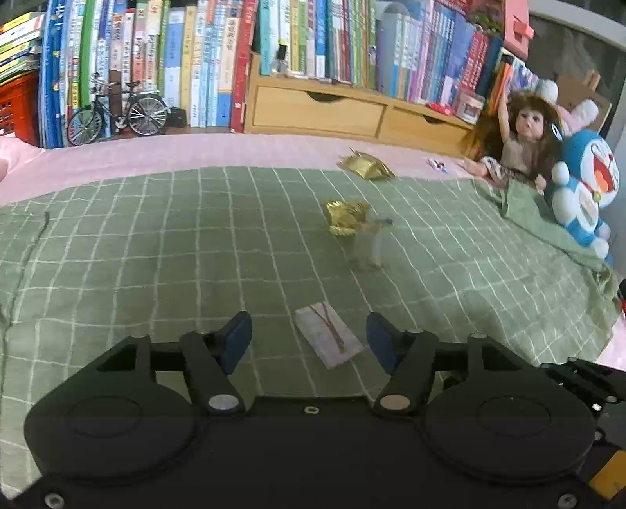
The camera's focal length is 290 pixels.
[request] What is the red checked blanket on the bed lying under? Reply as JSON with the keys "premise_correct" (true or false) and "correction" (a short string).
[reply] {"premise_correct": false, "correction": "The checked blanket is green with white lines, not red."}
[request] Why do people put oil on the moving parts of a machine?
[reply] Oil reduces friction, so the parts move smoothly and wear out more slowly.
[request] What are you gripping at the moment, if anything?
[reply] Nothing
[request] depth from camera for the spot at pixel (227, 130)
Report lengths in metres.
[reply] 0.437m
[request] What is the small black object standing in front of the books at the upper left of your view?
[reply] A model bicycle
